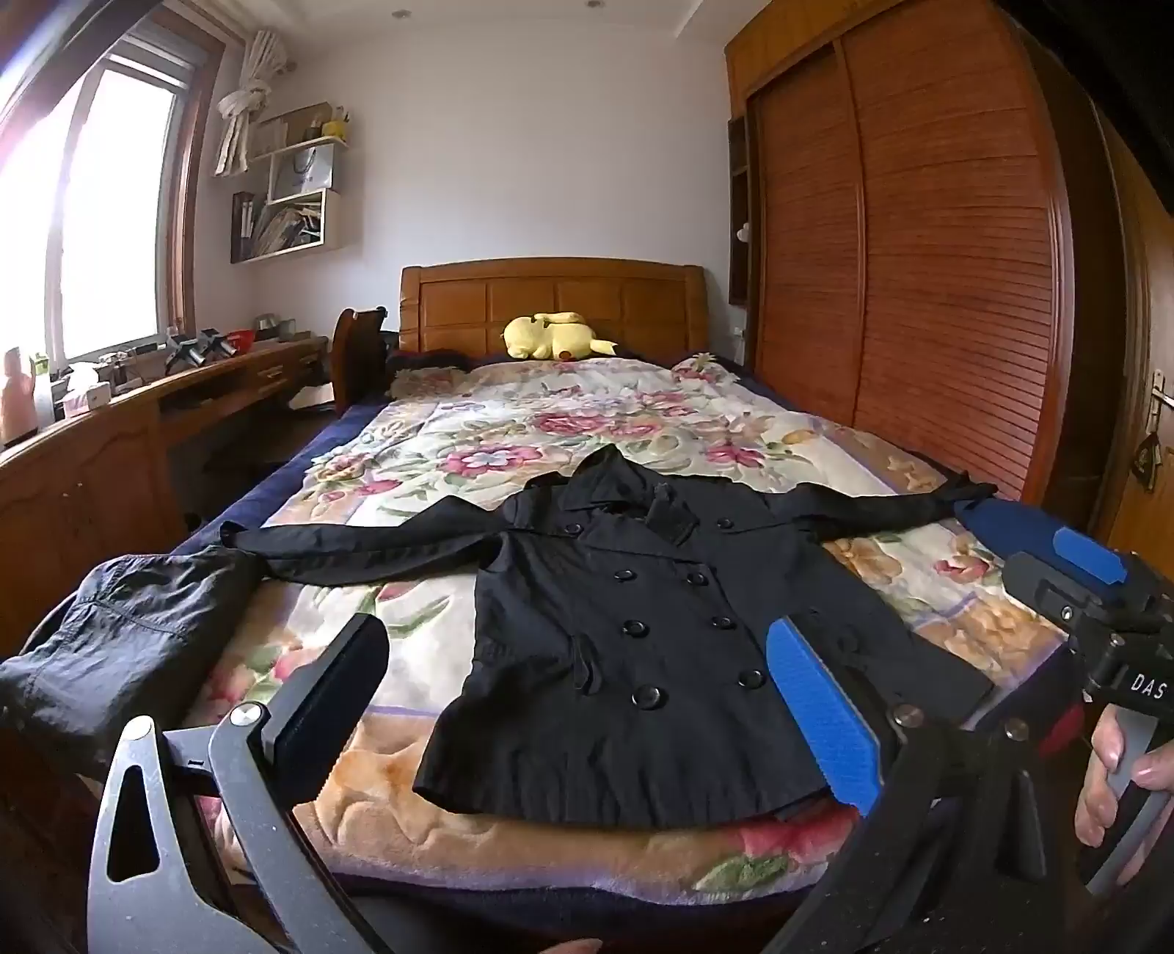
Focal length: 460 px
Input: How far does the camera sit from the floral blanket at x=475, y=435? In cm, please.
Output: 107.3
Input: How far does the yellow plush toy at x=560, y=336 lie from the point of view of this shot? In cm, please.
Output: 177.0
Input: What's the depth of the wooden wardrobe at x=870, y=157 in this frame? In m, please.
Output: 0.802
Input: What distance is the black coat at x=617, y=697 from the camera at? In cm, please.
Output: 34.2
